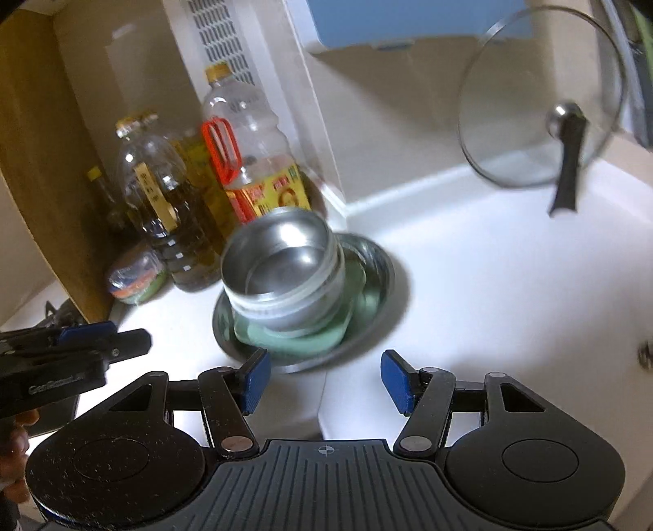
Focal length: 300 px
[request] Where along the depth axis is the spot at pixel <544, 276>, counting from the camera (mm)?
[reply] 285 mm
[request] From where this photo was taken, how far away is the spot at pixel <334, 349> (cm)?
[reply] 26.9 cm
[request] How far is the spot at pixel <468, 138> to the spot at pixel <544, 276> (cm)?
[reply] 21.8 cm
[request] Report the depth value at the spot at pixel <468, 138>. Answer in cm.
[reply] 36.7 cm
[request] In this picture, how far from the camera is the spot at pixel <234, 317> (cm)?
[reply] 34.4 cm
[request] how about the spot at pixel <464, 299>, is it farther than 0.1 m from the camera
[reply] Yep
